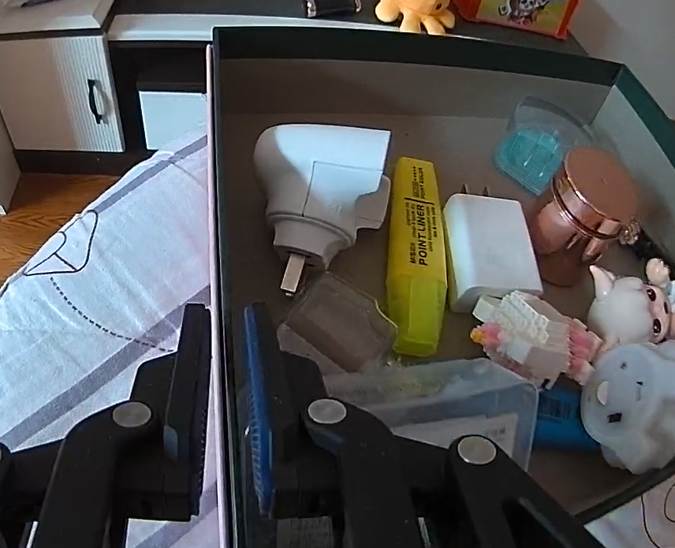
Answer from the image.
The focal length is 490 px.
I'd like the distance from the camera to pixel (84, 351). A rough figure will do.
~17 cm
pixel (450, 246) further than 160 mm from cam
yes
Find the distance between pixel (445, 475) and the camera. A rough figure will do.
~7 cm
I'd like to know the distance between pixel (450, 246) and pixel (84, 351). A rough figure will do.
~16 cm
